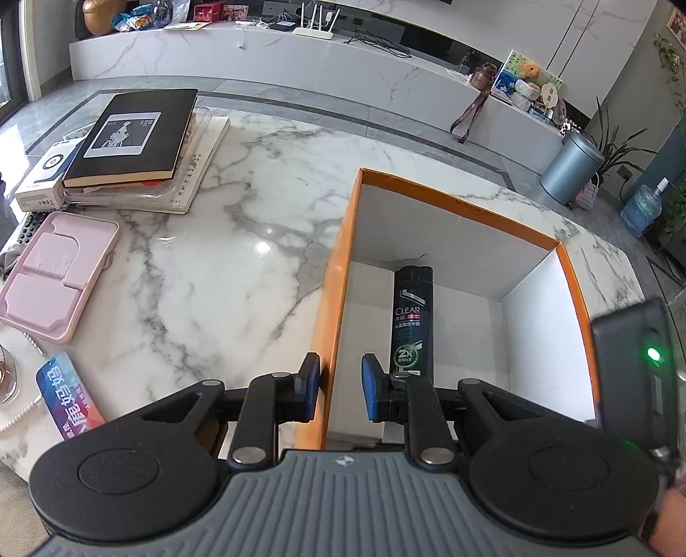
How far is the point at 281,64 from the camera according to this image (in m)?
1.30

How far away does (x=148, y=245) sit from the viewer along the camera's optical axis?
275mm

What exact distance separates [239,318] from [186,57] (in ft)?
5.71

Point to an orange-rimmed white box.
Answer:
(343, 240)

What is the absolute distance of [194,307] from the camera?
25.7 centimetres

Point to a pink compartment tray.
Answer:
(56, 279)

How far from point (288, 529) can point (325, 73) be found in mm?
1760

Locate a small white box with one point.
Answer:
[47,176]

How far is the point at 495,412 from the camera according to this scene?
0.07 metres

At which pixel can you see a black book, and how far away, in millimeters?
(133, 137), 285 millimeters

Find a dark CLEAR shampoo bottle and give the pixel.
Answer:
(413, 317)

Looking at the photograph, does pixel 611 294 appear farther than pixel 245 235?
Yes

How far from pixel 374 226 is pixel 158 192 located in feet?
0.77

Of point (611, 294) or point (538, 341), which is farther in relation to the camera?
point (611, 294)

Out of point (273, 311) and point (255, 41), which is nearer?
point (273, 311)

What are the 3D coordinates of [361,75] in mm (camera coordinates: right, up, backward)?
(77, 1114, -1373)

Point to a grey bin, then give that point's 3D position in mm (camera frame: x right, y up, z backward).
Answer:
[570, 167], at (1341, 743, -1458)

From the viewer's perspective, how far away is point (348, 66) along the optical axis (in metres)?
1.33

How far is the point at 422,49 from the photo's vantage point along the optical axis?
1.39 m

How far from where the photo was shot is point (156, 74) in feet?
4.05

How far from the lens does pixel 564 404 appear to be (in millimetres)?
216

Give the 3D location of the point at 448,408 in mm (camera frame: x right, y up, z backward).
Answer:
(32, -37, -93)

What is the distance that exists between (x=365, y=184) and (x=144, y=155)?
248 millimetres
